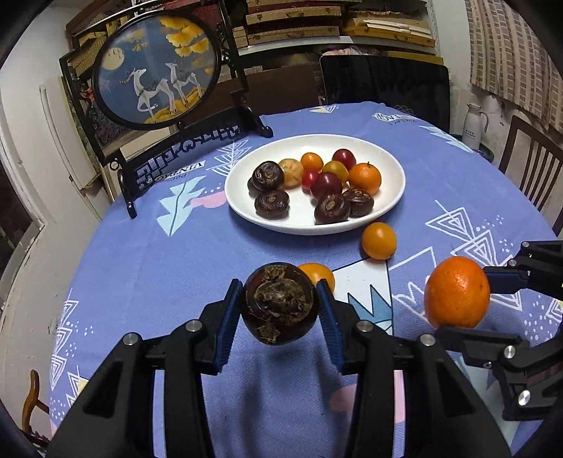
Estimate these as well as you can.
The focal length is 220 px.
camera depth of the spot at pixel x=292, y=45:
0.89 metres
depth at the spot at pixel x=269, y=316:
0.10 metres
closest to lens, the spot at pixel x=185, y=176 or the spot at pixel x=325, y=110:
the spot at pixel x=185, y=176
